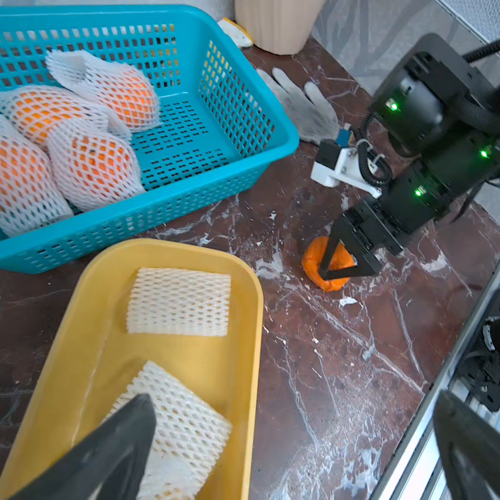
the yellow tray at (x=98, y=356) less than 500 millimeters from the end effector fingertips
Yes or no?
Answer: yes
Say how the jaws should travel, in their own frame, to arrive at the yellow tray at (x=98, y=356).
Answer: left: 189 millimeters, down: 122 millimeters and forward: 136 millimeters
